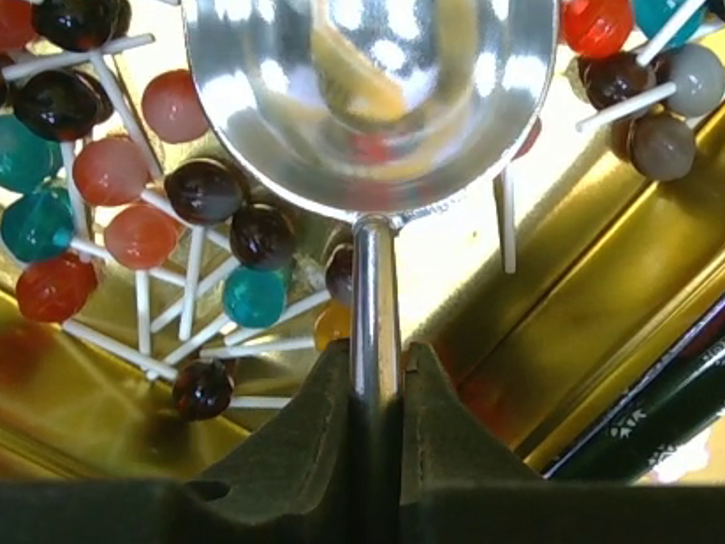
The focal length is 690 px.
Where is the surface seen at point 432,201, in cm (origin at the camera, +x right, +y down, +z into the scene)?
(1.2, -1.2, 11.4)

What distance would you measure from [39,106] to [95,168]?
0.59 inches

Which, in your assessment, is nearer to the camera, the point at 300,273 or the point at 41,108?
the point at 41,108

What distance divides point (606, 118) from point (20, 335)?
0.14 m

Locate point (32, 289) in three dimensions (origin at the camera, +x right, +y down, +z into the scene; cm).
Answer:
(-6.9, 0.4, 15.0)

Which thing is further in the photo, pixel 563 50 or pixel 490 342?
pixel 490 342

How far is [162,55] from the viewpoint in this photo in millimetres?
140

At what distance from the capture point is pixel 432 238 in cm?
15.7

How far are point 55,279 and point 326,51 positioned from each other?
0.08 metres

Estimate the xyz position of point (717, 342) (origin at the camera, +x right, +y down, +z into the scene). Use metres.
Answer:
(0.066, 0.013, 0.124)

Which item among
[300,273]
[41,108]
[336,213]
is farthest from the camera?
[300,273]

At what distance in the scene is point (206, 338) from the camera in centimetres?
16.0

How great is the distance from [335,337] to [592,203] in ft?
0.21

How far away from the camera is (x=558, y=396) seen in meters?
0.14

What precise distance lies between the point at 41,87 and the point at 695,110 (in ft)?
0.42

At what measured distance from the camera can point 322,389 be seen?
4.44 inches

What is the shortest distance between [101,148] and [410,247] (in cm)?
6.8

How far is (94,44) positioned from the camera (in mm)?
133

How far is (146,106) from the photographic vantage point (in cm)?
14.0

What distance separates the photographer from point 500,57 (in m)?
0.11

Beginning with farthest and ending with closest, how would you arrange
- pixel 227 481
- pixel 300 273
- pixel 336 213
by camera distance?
pixel 300 273
pixel 336 213
pixel 227 481

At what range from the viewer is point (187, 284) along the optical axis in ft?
0.50

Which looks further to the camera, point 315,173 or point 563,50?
point 563,50
